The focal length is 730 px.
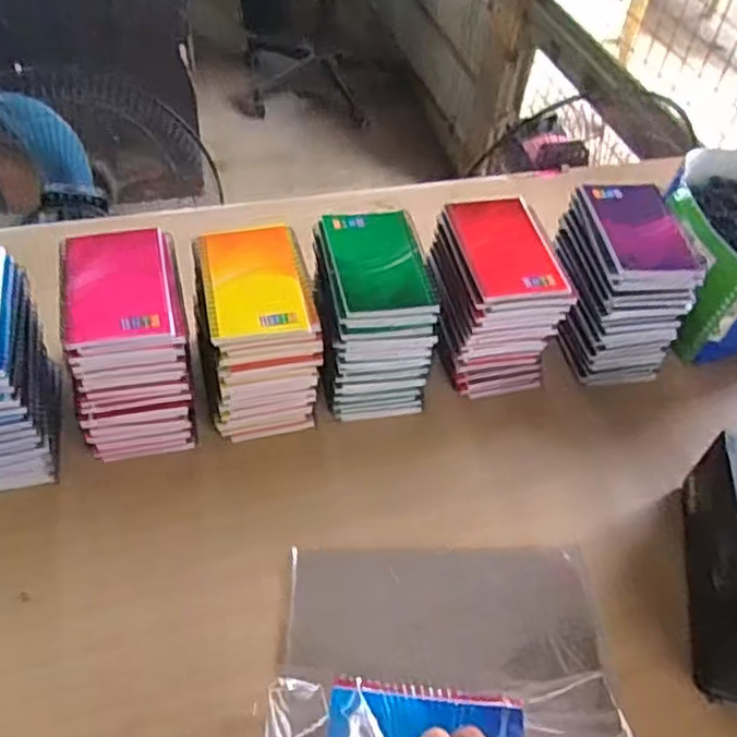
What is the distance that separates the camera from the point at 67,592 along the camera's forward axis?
1.912 ft

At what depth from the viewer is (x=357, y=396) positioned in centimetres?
72.1

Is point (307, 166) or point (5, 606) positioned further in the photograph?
point (307, 166)

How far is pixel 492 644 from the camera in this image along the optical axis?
1.890 feet

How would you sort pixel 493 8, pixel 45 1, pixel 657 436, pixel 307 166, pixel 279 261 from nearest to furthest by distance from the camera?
pixel 279 261 → pixel 657 436 → pixel 45 1 → pixel 493 8 → pixel 307 166

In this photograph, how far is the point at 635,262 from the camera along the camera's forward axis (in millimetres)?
725

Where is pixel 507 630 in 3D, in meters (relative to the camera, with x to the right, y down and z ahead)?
(0.111, 0.209, 0.583)

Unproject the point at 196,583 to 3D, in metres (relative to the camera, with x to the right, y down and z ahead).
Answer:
(-0.141, 0.176, 0.600)

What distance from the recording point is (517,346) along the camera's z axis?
2.324 ft

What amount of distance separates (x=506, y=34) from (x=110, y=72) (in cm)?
121.6

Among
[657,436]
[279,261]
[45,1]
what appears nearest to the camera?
[279,261]

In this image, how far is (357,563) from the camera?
61.9cm

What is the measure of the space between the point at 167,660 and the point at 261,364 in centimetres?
24.6

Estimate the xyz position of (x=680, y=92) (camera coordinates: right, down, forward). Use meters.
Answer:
(0.680, -0.602, 1.596)

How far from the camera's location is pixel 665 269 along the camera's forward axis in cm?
70.6

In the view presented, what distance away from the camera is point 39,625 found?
1.850 ft

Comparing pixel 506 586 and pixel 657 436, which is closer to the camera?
pixel 506 586

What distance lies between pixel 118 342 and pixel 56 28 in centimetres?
184.4

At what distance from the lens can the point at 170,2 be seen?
213.9 cm

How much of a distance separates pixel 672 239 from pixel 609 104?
1323 mm

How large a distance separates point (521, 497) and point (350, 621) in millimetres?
203

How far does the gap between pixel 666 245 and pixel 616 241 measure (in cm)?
5.1

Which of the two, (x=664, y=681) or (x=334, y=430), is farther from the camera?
(x=334, y=430)
